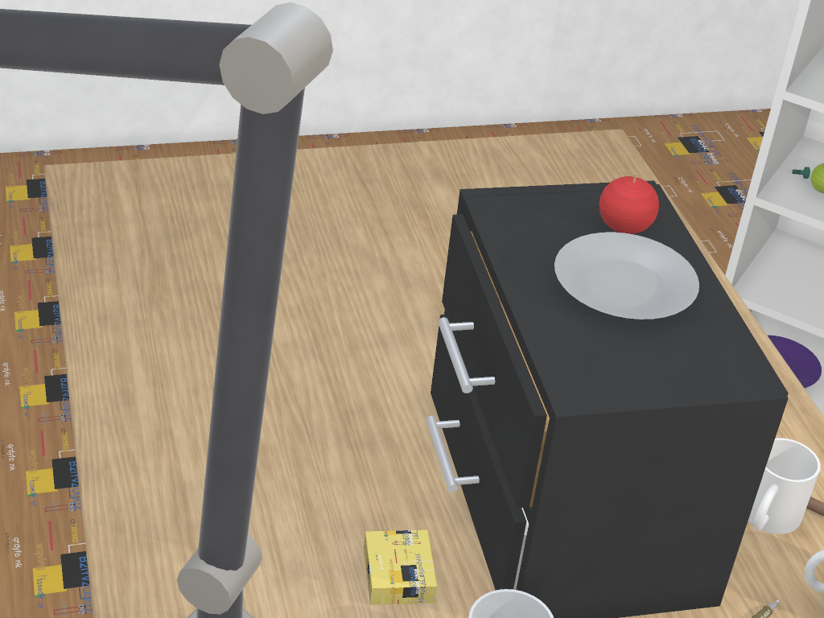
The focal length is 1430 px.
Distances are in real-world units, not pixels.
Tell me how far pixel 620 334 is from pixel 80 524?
1559 mm

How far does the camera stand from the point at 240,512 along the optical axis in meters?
1.265

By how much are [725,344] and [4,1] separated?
2482mm

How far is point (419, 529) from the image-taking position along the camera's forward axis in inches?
61.72

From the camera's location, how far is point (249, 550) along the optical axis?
1.337 metres

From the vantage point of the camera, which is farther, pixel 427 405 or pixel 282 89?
pixel 427 405

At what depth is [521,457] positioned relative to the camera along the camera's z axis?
1366mm

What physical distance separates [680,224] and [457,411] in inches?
12.60

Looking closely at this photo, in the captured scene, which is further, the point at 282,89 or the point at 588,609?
the point at 588,609

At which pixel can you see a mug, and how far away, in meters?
(784,494), 1.572 meters

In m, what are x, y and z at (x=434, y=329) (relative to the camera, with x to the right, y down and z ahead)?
(0.029, 0.026, 1.847)

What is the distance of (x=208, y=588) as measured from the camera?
51.64 inches

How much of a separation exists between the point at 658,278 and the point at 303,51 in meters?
0.608

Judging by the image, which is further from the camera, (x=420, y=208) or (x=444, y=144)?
(x=444, y=144)

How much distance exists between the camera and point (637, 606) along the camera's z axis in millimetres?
1488

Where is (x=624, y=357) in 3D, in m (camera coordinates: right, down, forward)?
(0.202, 0.046, 1.366)

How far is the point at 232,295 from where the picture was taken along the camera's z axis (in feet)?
3.636

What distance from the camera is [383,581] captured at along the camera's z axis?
4.822 ft
